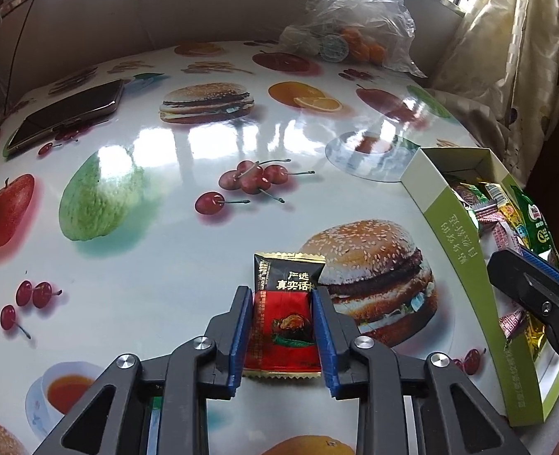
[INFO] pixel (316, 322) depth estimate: 10.2 cm
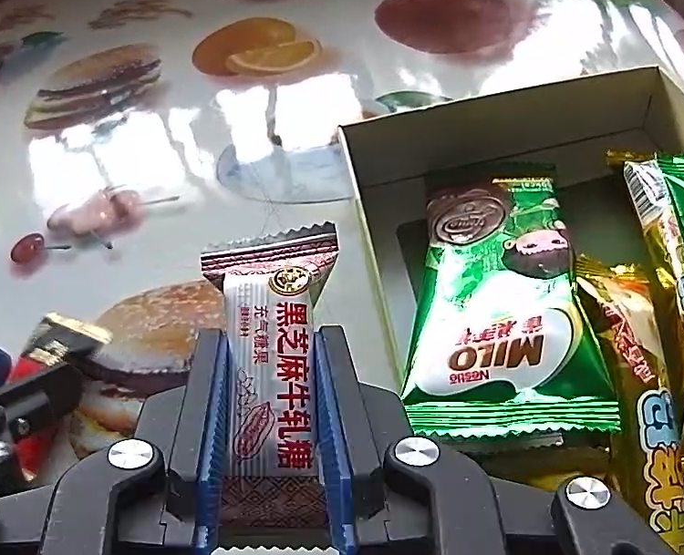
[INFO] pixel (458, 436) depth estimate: 12.8 cm
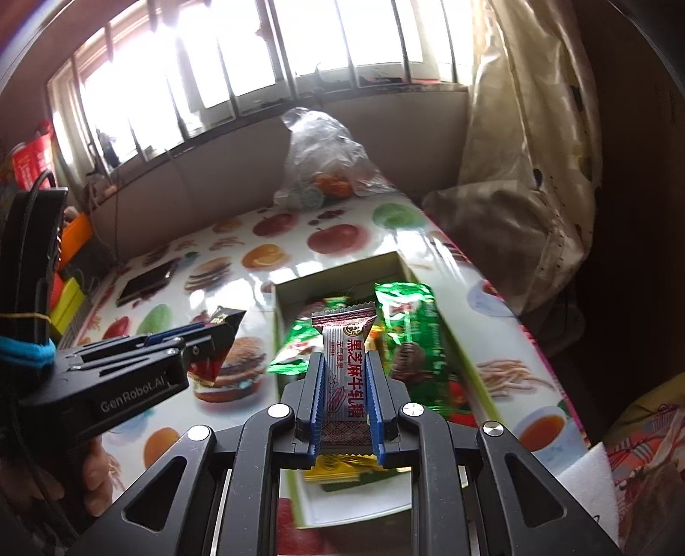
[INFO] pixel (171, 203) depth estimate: 54.5 cm
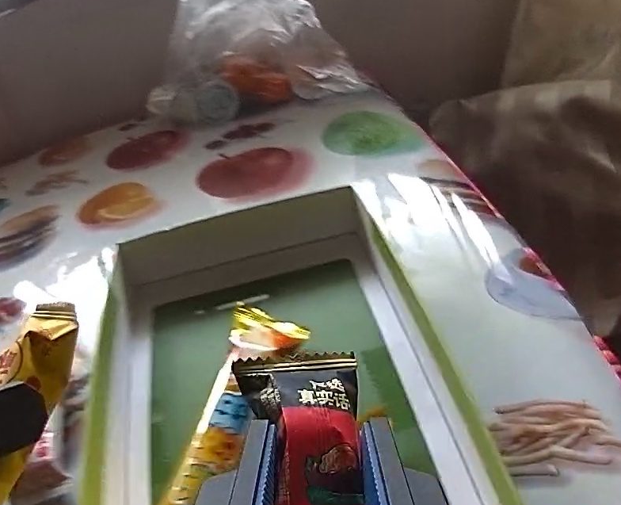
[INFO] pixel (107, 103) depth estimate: 58.5 cm
